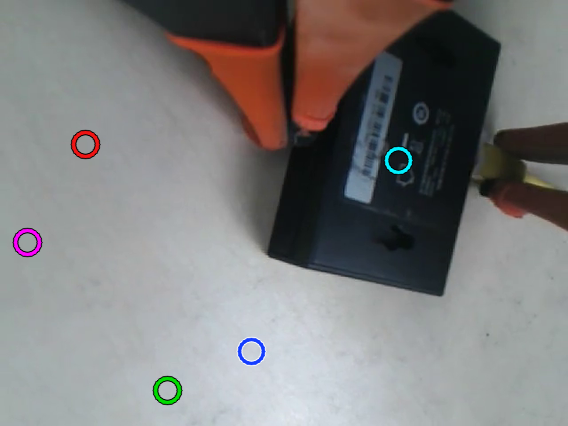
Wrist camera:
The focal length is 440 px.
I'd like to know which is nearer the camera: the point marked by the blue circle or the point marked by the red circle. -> the point marked by the red circle
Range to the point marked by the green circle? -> 115 mm
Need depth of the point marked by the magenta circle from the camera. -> 98 mm
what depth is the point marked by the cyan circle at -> 116 mm
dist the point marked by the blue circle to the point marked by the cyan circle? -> 68 mm
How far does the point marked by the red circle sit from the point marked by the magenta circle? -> 26 mm
